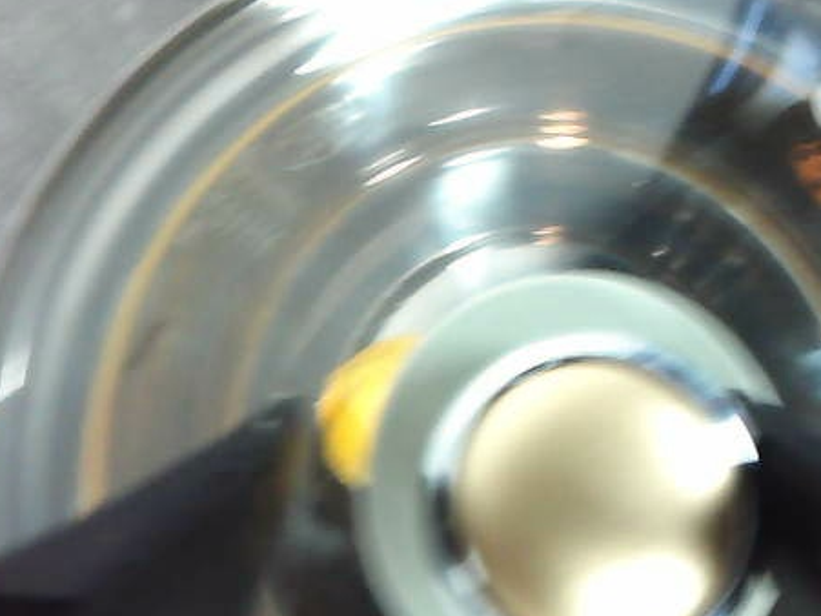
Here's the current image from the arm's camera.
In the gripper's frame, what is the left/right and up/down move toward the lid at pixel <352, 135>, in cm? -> 4.0 cm to the left and 2.8 cm up
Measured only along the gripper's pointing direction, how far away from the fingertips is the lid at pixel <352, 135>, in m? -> 0.090 m
